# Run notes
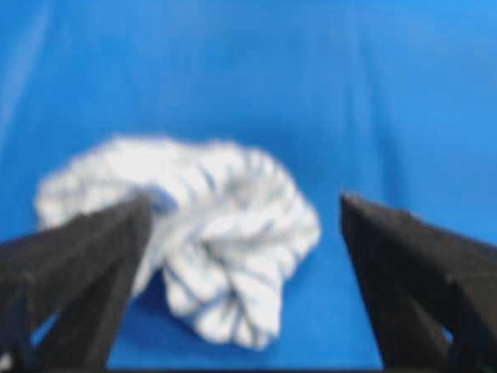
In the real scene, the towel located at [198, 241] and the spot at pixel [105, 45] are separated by 9.8 inches, point to point.
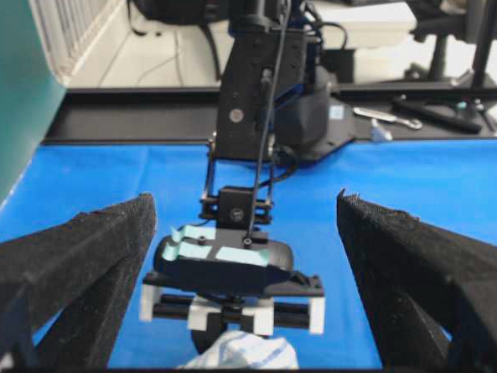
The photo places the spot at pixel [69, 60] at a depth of 99.3 inches.
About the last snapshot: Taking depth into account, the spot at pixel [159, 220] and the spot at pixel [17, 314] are 22.3 inches apart.
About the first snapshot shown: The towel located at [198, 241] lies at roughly 11.2 inches from the camera.
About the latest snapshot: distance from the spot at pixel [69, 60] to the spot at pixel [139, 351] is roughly 90.4 inches
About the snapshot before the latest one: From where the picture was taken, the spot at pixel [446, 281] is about 3.8 inches away.
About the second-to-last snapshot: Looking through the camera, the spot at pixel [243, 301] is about 11.2 inches away.
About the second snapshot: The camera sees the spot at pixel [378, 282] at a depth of 5.4 inches.
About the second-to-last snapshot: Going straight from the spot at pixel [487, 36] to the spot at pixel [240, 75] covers 8.9 inches.
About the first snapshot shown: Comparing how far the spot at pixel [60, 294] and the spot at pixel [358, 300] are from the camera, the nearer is the spot at pixel [60, 294].
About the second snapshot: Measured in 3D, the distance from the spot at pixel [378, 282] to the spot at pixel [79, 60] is 107.4 inches.
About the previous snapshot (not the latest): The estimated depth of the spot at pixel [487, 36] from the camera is 18.8 inches.
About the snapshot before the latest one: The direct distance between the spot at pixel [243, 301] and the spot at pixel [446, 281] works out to 7.8 inches.
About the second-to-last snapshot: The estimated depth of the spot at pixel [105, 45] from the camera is 18.0 inches.
